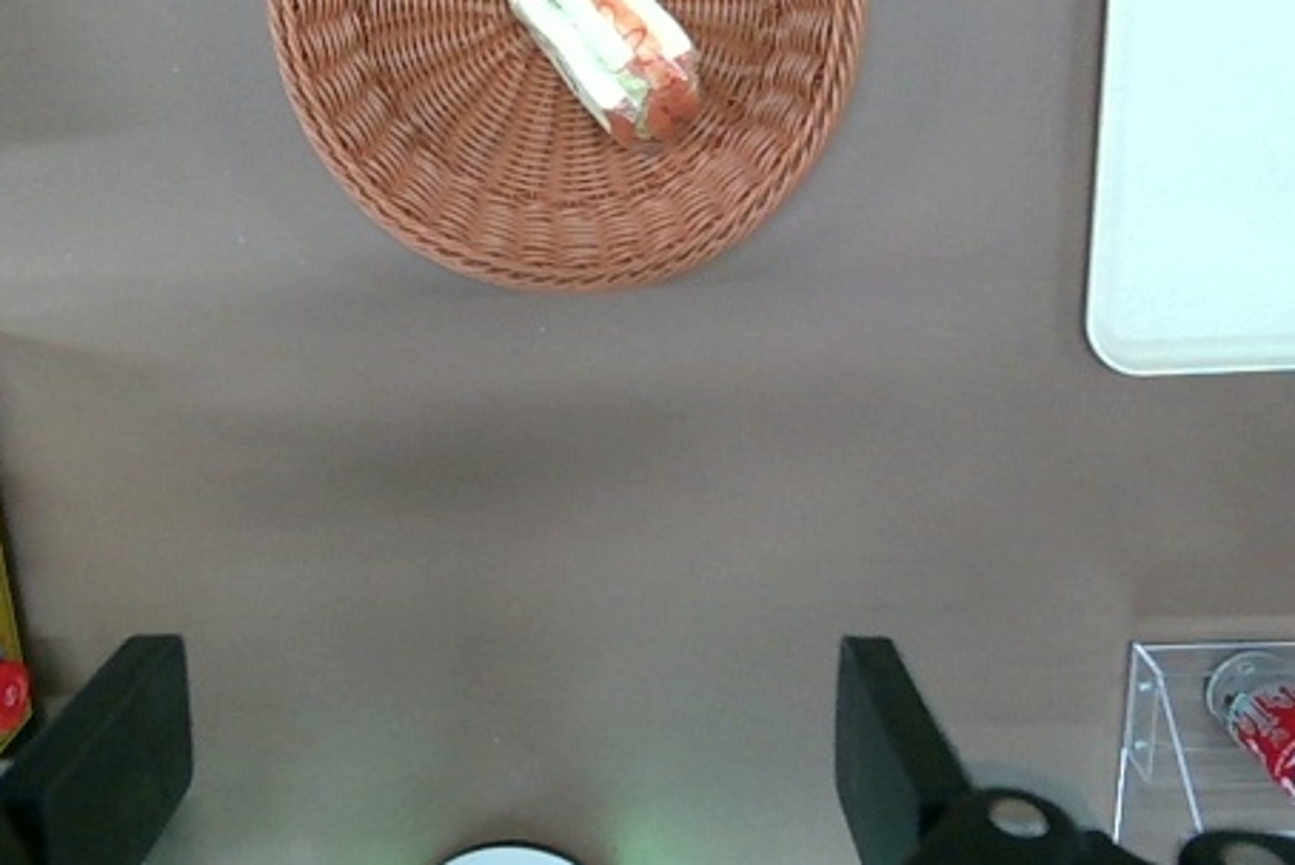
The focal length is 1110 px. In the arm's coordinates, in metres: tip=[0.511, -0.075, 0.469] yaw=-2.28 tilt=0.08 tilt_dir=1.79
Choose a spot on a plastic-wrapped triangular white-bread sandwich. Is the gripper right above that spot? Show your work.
Plastic-wrapped triangular white-bread sandwich: at (611, 41)
Where the gripper would land: (616, 206)
Offset right in the image ≈ 0.002 m
Offset up in the image ≈ 0.089 m
Image right, in the arm's axes = (cos(yaw), sin(yaw)) = (cos(-2.28), sin(-2.28)) = (-0.651, -0.759)
Image up, in the arm's axes = (-sin(yaw), cos(yaw)) = (0.759, -0.651)
Move = offset right × image right + offset up × image up = 0.002 × (-0.651, -0.759) + 0.089 × (0.759, -0.651) = (0.066, -0.059) m
Goal = tip + move = (0.511, -0.075) + (0.066, -0.059) = (0.577, -0.134) m
Length of the move = √(0.066² + (-0.059)²) = 0.089 m
Lined up (within 0.02 m)? 0.089 ≥ 0.02, so no
